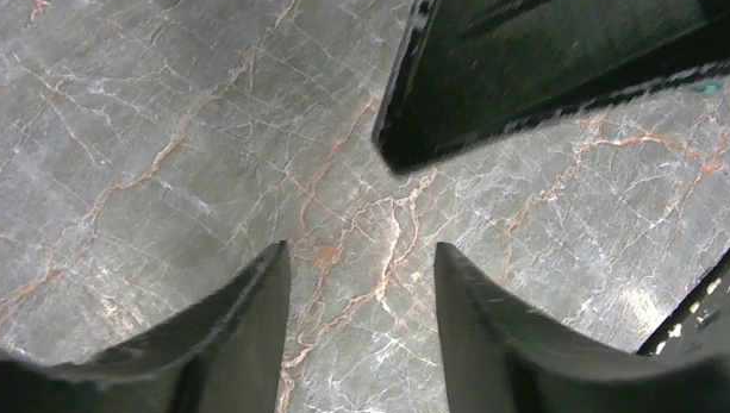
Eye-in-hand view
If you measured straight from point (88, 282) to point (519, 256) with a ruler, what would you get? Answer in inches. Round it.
7 inches
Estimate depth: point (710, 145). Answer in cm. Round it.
26 centimetres
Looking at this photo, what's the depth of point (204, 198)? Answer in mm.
191 millimetres
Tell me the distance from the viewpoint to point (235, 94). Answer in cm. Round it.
19 centimetres
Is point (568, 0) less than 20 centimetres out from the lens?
yes
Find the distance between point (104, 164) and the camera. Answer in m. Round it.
0.18 metres
